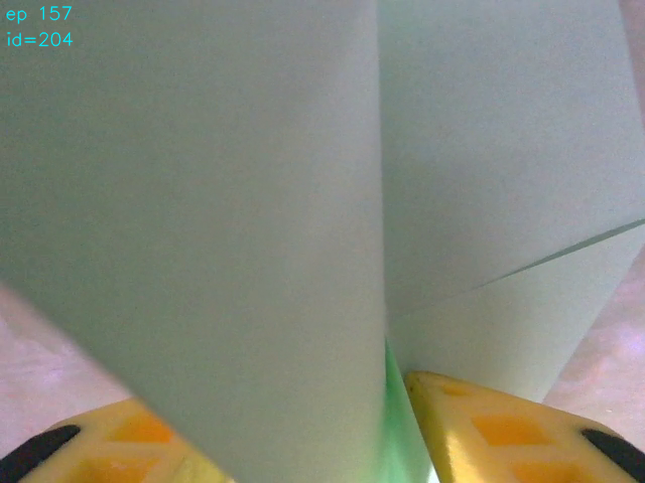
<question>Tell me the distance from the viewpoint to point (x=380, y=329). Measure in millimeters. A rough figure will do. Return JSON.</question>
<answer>{"value_mm": 85}</answer>
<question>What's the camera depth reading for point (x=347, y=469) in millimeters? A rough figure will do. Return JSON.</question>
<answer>{"value_mm": 84}</answer>
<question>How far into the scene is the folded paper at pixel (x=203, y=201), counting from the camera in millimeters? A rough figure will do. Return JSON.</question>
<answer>{"value_mm": 80}</answer>
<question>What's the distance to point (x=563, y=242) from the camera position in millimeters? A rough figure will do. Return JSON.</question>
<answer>{"value_mm": 74}</answer>
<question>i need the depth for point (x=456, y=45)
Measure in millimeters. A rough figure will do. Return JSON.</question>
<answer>{"value_mm": 63}</answer>
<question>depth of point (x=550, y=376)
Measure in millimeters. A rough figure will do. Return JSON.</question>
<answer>{"value_mm": 86}</answer>
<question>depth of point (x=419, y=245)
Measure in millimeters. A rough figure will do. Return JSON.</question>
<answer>{"value_mm": 77}</answer>
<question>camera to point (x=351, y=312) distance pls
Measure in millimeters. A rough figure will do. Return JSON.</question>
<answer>{"value_mm": 84}</answer>
